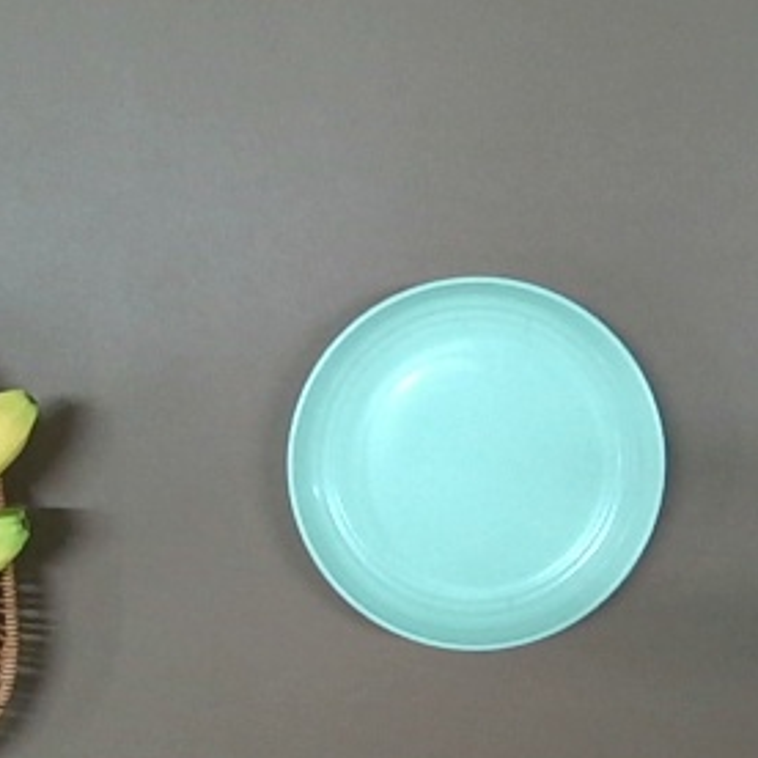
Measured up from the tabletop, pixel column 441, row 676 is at 0 millimetres.
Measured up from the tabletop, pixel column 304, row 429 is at 19 millimetres.
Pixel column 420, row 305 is 16 millimetres above the tabletop.
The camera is 583 millimetres above the tabletop.
